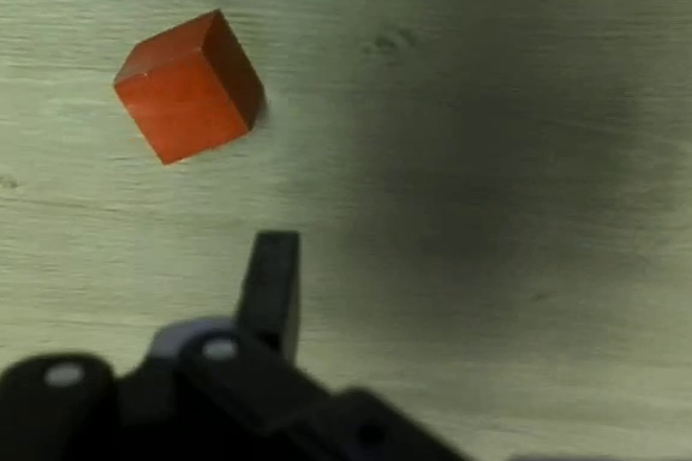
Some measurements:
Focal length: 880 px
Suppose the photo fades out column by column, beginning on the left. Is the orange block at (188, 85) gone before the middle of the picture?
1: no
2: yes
2: yes
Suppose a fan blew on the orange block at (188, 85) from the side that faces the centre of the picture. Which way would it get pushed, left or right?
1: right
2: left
2: left
